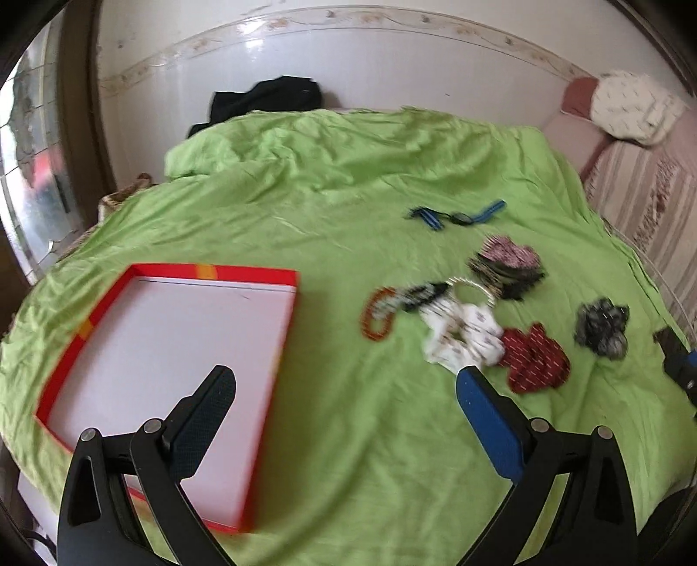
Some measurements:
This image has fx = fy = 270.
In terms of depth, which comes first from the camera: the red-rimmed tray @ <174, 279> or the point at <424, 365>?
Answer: the point at <424, 365>
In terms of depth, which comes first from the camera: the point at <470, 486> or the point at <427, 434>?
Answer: the point at <470, 486>
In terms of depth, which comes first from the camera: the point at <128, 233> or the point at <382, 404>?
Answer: the point at <382, 404>
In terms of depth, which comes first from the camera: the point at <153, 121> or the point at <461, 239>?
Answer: the point at <461, 239>
